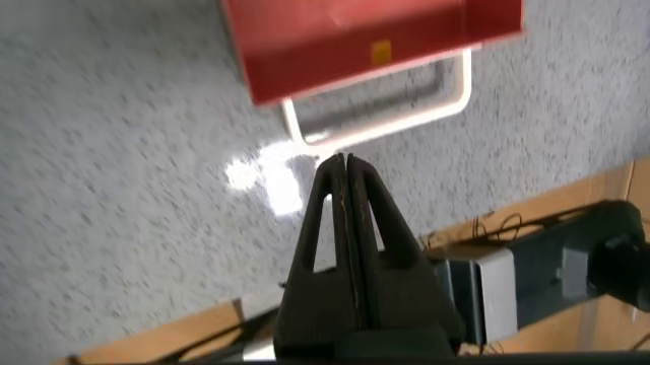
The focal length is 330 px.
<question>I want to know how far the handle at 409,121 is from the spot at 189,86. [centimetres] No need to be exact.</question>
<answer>17 centimetres.</answer>
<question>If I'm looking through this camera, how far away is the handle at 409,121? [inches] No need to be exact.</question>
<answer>11 inches.</answer>
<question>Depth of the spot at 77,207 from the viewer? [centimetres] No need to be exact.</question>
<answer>25 centimetres.</answer>
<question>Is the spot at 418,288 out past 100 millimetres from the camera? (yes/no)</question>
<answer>No.</answer>
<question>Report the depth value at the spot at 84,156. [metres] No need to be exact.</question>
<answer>0.24 metres.</answer>
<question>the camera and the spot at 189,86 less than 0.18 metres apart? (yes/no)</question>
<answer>No.</answer>
